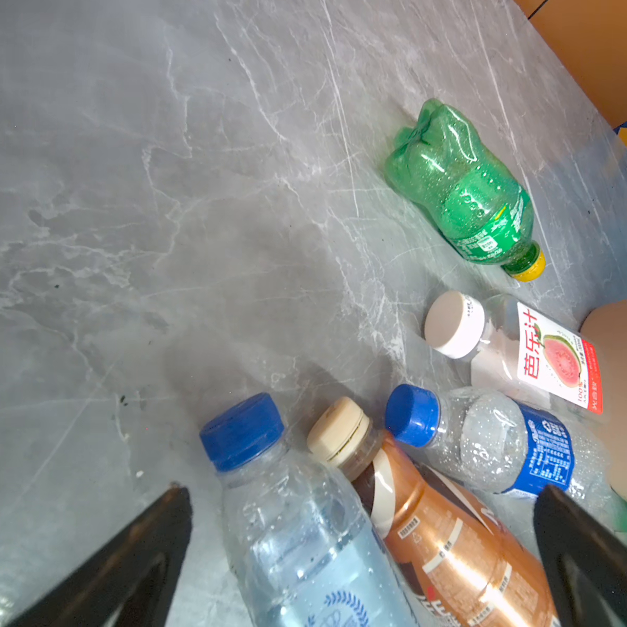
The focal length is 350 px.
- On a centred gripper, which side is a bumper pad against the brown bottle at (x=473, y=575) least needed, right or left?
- Left.
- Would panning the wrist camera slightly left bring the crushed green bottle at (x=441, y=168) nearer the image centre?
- No.
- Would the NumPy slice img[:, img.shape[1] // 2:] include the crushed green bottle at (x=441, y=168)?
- Yes.
